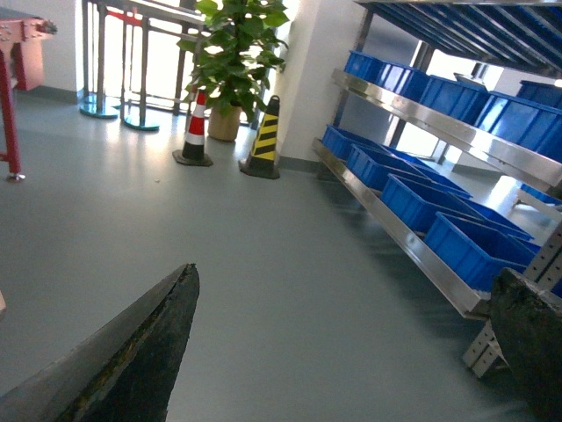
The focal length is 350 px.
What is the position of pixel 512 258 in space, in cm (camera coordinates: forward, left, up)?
(176.5, -111.9, -20.3)

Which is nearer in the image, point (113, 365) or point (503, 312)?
point (113, 365)

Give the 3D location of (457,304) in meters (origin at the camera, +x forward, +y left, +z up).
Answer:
(1.441, -0.685, -0.357)

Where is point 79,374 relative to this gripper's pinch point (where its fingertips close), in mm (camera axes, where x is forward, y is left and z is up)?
(-40, 46, -5)

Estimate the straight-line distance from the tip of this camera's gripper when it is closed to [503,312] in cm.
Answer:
4.7

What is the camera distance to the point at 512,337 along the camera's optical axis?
0.087 metres

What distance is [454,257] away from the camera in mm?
1528

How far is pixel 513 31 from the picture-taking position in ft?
5.642

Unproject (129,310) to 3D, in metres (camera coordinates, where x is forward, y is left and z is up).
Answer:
(0.077, 0.035, -0.021)

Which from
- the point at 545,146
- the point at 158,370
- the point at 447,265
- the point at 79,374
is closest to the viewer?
the point at 79,374

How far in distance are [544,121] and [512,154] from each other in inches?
5.46

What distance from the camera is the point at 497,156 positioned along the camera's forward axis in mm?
1331

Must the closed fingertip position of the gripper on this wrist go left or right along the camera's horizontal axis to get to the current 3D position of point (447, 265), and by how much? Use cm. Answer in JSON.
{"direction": "right", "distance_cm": 68.5}

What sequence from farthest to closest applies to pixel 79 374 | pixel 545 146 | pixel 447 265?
pixel 447 265
pixel 545 146
pixel 79 374

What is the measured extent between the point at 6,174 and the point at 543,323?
2.506 metres

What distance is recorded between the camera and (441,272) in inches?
60.77

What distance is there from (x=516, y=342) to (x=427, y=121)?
180.7cm

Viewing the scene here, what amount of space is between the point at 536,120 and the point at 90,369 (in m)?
1.523

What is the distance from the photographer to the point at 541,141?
1.205 meters

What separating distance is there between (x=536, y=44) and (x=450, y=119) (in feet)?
2.413

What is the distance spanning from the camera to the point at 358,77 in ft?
7.872

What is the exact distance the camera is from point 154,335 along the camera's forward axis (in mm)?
77

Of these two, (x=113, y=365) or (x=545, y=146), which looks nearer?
(x=113, y=365)

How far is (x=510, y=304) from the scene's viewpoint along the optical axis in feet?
0.283

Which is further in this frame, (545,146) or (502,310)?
(545,146)

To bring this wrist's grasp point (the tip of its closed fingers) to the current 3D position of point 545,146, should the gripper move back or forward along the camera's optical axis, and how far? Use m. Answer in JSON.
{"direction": "forward", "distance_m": 1.097}

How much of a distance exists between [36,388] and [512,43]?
247.4cm
